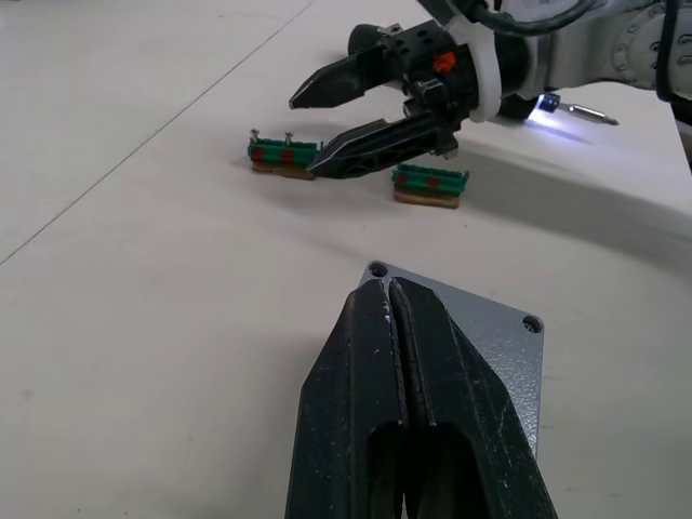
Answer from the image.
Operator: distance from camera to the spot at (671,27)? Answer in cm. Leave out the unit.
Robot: 22.5
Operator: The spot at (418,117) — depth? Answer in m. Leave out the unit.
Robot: 0.236
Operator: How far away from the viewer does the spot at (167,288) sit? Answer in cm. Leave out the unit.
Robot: 22.5
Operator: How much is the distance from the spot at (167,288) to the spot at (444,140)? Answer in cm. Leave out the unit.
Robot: 17.4
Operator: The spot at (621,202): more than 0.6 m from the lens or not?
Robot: No
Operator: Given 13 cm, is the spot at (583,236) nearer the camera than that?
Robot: No
